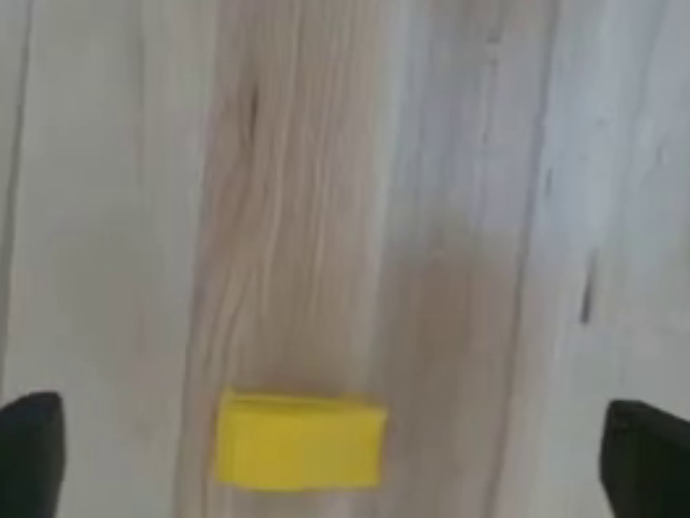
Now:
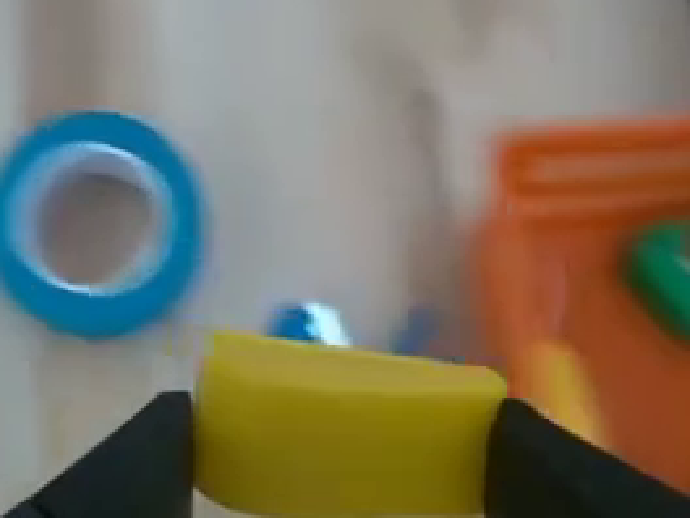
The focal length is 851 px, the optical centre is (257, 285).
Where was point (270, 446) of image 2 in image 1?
moved
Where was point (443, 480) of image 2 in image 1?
moved
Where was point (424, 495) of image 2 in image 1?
moved
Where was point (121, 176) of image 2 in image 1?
out of view
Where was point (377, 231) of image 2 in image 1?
out of view
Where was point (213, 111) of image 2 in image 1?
out of view
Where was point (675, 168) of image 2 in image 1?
out of view
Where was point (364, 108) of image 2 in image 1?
out of view
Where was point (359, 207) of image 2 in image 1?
out of view
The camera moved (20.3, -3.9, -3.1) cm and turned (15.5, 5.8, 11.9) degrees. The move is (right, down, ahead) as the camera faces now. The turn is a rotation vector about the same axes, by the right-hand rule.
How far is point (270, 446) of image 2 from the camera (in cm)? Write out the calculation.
In image 1: it moved, so can't triangulate
Depth by eye ≈ 9.4 cm
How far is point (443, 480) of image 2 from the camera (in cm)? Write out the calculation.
In image 1: it moved, so can't triangulate
Depth by eye ≈ 9.9 cm
